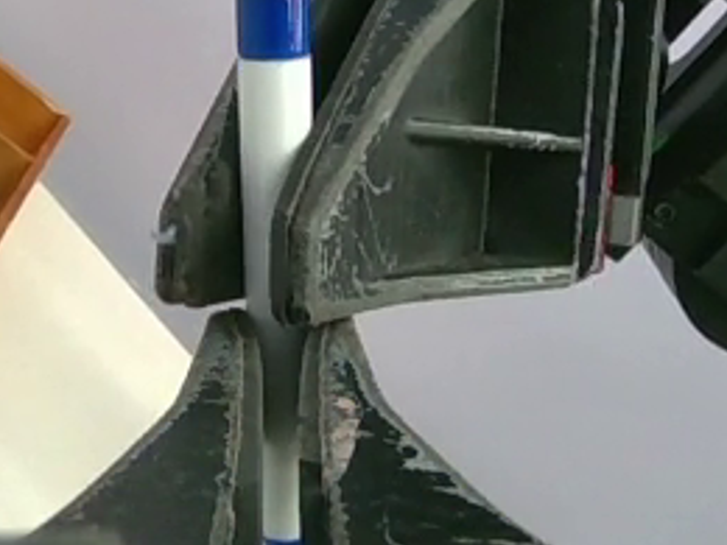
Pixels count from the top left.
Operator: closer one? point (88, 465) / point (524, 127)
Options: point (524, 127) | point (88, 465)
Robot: point (524, 127)
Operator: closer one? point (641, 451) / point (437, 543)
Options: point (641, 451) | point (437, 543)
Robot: point (437, 543)
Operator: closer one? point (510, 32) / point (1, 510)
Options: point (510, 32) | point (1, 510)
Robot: point (510, 32)
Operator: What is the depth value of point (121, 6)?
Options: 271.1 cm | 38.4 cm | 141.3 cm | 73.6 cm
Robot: 73.6 cm
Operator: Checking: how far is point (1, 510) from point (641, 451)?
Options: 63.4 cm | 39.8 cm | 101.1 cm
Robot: 39.8 cm
